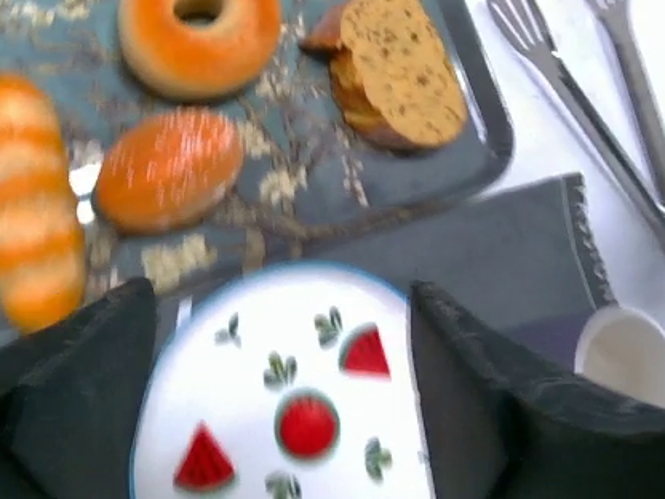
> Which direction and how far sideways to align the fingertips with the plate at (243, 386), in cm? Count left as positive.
+2.8
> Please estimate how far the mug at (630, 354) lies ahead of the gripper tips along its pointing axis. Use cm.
9.0
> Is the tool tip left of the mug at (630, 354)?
Yep
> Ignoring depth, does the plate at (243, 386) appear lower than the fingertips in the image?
Yep
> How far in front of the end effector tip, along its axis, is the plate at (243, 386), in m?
0.069
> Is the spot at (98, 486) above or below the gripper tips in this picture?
Below
